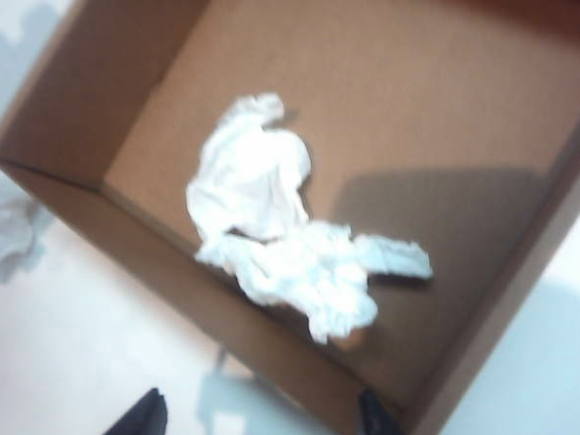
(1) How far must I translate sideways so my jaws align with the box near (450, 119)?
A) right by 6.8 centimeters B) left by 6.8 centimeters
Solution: A
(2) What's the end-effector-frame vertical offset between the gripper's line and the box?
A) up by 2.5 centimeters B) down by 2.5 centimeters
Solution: A
